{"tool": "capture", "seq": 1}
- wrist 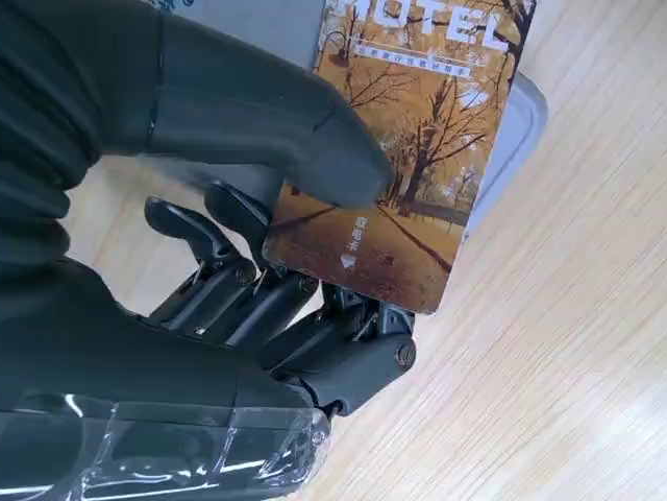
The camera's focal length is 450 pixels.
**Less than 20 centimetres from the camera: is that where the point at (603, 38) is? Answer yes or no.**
yes

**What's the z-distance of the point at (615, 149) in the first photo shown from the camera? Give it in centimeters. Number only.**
17.2

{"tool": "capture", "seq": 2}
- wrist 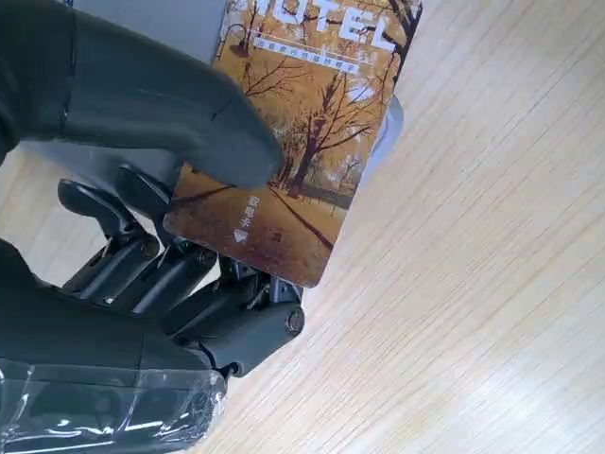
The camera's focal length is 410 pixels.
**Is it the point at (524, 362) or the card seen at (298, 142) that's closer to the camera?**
card seen at (298, 142)

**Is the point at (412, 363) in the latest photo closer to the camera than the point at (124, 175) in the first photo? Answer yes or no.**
no

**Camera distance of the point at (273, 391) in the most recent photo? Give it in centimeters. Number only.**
22.3

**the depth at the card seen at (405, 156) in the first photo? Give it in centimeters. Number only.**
12.3

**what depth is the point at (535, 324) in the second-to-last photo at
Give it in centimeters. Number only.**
20.7

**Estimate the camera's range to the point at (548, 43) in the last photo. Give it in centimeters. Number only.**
16.5

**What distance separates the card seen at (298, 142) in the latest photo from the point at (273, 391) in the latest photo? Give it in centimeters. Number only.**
15.3

